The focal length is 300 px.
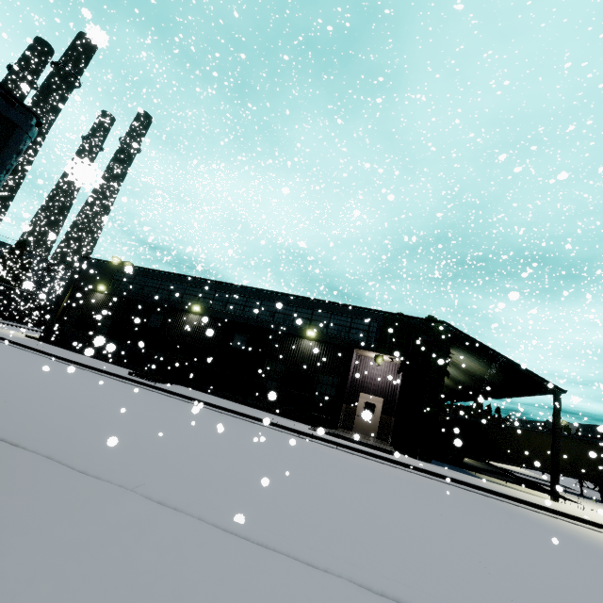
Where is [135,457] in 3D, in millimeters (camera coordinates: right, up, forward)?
(-3355, -3146, 6082)

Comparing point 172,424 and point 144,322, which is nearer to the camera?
point 172,424

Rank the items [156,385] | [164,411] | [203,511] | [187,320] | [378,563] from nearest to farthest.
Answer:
[203,511] < [378,563] < [164,411] < [156,385] < [187,320]

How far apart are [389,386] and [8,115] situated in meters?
20.3

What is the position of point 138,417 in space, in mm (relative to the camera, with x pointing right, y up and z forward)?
(-5117, -3663, 9492)

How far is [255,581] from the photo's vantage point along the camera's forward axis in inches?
116

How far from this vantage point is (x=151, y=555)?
114 inches

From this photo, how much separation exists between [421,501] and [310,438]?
6498 millimetres

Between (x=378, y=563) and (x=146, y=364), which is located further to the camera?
(x=146, y=364)

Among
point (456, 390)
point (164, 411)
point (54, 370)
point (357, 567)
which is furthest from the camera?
point (456, 390)

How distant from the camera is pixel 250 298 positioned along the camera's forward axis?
22094 mm

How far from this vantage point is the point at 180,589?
2.57 metres

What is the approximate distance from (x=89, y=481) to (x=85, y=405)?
646 centimetres

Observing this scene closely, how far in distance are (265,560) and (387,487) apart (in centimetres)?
741

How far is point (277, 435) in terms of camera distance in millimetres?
13219

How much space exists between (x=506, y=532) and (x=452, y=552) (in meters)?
3.78

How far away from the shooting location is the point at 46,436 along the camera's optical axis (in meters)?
5.89

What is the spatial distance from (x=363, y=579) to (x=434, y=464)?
1561 cm

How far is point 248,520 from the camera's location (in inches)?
186

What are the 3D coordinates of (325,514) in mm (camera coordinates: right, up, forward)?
(463, -4111, 5809)

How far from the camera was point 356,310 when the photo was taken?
19.9m

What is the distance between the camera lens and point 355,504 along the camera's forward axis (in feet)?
22.8
